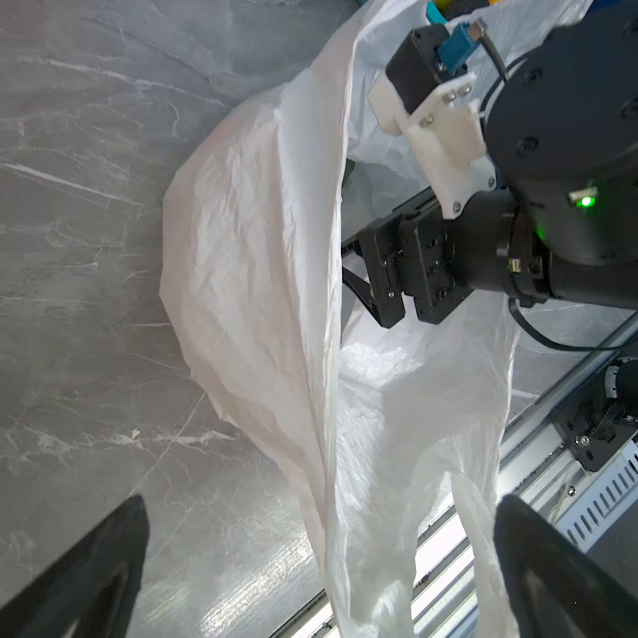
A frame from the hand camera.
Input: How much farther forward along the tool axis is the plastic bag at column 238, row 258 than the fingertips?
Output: 13.0 centimeters
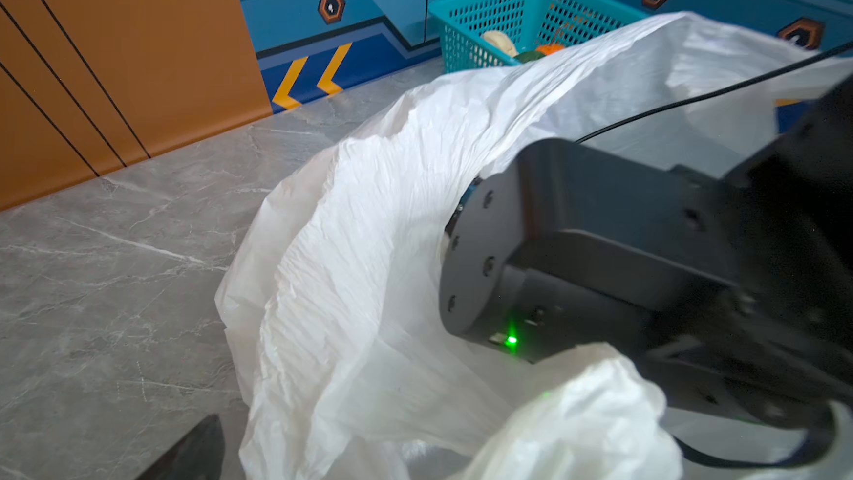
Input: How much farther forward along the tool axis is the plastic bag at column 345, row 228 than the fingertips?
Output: 8.4 centimeters
